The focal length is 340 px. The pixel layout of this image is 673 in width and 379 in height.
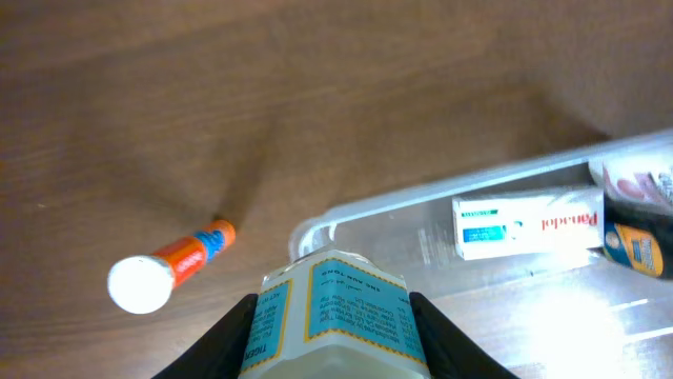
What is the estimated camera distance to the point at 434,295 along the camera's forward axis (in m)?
0.331

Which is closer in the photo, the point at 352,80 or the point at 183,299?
the point at 352,80

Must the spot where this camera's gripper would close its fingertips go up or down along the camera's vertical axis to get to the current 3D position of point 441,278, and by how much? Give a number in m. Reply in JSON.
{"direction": "down", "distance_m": 0.051}

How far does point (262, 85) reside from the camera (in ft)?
1.042

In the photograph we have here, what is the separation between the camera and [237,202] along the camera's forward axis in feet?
1.081

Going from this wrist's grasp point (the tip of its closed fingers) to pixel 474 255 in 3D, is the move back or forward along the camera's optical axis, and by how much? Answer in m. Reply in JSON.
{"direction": "forward", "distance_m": 0.200}

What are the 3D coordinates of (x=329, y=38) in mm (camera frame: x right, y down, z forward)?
(-7, -139, 311)

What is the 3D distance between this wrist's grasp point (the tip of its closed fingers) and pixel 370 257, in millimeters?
239

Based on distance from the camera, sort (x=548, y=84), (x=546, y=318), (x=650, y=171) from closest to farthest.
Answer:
(x=650, y=171) < (x=548, y=84) < (x=546, y=318)

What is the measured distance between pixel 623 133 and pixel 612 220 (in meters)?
0.085

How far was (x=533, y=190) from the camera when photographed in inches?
12.47

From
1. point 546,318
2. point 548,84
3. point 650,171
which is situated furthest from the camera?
point 546,318

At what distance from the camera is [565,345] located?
0.332 metres

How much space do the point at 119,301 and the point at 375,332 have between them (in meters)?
0.189

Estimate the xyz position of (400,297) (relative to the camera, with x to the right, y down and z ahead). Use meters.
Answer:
(0.015, 0.026, 0.083)

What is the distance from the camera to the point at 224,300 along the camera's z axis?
13.37 inches

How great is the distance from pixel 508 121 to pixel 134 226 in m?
0.373

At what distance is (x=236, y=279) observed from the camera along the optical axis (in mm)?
337

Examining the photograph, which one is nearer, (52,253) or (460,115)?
(460,115)

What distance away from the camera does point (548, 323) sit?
33.0 cm

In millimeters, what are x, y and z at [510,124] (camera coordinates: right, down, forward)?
(159, -61, 313)

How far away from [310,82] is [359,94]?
0.046 metres

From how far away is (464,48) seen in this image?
0.308m

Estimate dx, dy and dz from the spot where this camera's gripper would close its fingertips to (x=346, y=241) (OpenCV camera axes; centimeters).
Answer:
(0.9, 1.5, 23.4)

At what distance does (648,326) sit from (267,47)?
0.450m

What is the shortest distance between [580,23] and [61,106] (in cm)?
49.0

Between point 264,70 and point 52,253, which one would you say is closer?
point 264,70
